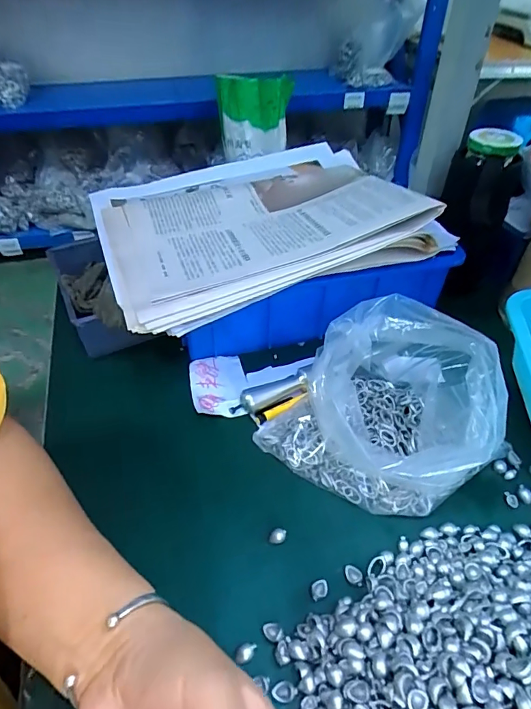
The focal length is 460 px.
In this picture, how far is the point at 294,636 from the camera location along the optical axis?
276 mm

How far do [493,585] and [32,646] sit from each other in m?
0.264

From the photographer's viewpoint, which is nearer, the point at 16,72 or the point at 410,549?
the point at 410,549

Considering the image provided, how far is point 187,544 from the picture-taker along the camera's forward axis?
1.017ft

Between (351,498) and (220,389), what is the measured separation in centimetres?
15.3

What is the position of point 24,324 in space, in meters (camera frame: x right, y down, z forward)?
(-0.868, -0.107, 1.642)

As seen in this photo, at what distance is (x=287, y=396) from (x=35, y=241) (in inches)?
75.83

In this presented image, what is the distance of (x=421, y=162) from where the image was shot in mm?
482

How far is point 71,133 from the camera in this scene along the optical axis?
1839 millimetres

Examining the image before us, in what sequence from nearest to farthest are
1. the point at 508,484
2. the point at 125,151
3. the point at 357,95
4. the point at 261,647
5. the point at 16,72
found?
the point at 261,647 < the point at 508,484 < the point at 357,95 < the point at 125,151 < the point at 16,72

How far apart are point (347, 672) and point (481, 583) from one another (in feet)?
0.323

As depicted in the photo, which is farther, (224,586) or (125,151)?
(125,151)

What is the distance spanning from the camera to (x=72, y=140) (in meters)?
1.885

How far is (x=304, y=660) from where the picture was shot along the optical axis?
0.266 m

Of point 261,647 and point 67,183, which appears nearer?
point 261,647

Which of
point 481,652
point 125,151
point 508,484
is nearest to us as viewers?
point 481,652

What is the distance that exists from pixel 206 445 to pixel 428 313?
0.683 ft

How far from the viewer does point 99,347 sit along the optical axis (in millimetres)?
440

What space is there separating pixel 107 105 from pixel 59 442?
1.704 m

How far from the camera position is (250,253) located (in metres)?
0.401

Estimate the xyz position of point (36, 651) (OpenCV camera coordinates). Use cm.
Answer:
(-11.3, 14.7, 22.6)

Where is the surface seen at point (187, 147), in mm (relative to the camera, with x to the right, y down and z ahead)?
(-291, -770, 1696)

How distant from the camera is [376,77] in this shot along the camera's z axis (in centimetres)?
144.3
